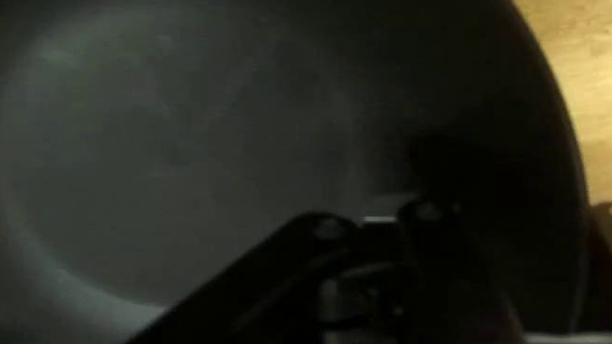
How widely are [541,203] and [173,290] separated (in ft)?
0.34

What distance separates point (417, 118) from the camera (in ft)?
0.50

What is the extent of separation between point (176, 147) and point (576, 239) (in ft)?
0.33

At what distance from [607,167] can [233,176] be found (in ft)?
0.32

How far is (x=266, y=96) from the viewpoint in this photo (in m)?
0.17

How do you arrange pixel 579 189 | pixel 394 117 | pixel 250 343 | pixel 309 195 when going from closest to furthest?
pixel 250 343 < pixel 579 189 < pixel 394 117 < pixel 309 195

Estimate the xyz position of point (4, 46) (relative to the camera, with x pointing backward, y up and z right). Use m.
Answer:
(-0.159, 0.029, -0.068)

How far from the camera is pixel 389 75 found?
0.15 meters

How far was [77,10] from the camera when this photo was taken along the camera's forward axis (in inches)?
6.20

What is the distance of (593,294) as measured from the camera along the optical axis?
0.11 metres

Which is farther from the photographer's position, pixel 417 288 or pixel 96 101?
pixel 96 101

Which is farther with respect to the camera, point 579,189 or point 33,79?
point 33,79

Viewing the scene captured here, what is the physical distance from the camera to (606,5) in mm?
160

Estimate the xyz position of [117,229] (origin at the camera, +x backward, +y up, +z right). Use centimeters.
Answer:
(-18.6, -1.5, -4.9)

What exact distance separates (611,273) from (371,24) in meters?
0.07

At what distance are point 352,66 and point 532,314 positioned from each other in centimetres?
6.6

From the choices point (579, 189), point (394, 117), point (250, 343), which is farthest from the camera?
point (394, 117)

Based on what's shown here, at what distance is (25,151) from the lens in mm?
176

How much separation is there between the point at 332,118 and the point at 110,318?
0.272 feet

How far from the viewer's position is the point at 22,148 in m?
0.17

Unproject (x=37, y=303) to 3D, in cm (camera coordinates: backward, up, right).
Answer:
(-18.7, -3.4, -6.9)

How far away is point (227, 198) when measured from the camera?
18.2 centimetres

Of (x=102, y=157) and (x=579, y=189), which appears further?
(x=102, y=157)
